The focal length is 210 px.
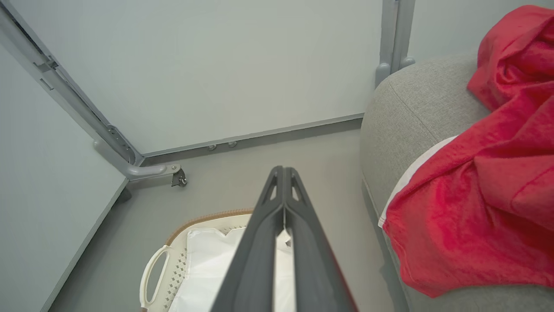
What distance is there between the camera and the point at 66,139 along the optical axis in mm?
592

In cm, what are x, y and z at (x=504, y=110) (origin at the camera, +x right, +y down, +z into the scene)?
(20.0, -4.0, 17.7)

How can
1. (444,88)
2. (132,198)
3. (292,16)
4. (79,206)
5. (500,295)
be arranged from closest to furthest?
(500,295) → (444,88) → (292,16) → (79,206) → (132,198)

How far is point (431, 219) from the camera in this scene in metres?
0.205

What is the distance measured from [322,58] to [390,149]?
396mm

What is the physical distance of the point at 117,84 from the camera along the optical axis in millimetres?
670

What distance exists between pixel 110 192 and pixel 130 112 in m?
0.281

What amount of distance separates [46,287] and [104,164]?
363 millimetres

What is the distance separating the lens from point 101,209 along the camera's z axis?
665mm

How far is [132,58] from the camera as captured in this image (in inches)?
24.14

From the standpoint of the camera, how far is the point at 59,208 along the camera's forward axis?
21.72 inches

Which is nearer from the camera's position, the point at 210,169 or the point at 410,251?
the point at 410,251

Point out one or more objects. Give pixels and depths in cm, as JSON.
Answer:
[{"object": "seat", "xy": [415, 103], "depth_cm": 29.8}]

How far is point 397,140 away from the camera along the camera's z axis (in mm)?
304

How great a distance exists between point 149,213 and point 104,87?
1.458 feet

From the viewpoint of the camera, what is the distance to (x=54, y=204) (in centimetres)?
53.9

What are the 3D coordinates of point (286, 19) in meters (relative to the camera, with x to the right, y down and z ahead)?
(0.027, -0.350, 0.541)

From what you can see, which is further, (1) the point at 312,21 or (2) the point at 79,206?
(2) the point at 79,206
